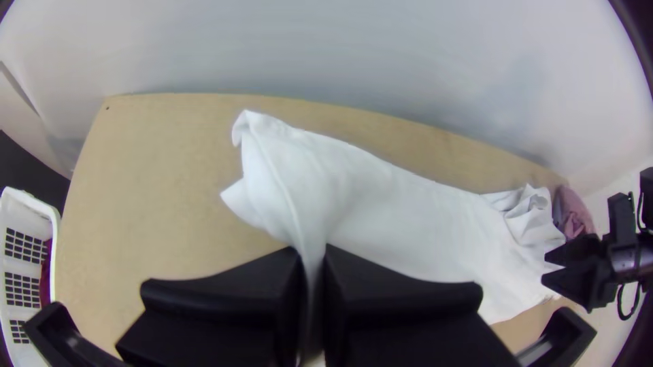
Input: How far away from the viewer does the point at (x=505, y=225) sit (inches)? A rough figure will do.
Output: I'd estimate 11 in.
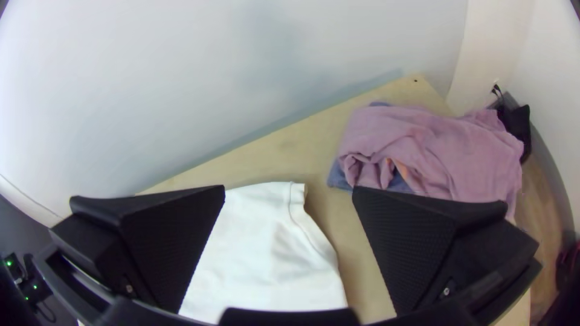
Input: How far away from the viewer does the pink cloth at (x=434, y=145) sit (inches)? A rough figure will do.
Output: I'd estimate 7 in.
